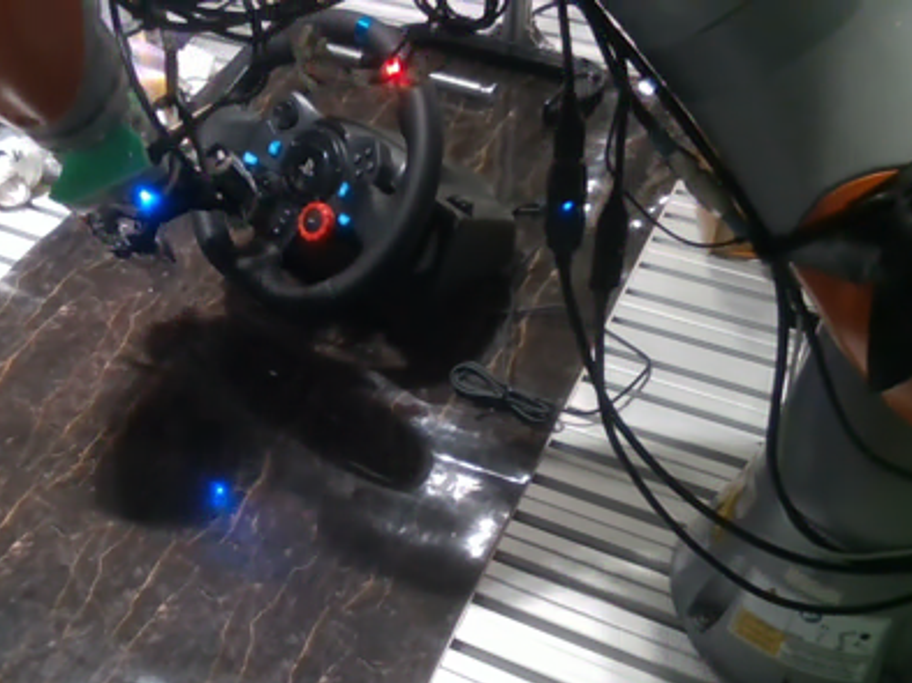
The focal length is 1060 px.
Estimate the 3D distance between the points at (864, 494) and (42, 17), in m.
0.582
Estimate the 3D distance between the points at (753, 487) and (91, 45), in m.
0.531
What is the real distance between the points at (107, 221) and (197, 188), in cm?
8.7
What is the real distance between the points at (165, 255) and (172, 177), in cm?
14.7
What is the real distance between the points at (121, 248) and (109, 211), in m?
0.044
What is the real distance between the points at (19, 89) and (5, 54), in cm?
3.7
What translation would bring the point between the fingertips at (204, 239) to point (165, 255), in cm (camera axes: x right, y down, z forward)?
-3.7, 1.6, -0.6
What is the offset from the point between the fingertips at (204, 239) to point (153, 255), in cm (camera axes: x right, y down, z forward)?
-4.4, 1.9, -2.3
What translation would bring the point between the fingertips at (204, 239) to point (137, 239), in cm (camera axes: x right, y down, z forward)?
-5.6, 0.6, -3.9
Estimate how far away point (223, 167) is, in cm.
91.3
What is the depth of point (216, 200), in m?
0.951
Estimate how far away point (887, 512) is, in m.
0.639
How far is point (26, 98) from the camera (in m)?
0.701
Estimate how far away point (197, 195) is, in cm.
93.5
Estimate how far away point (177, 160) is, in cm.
88.0
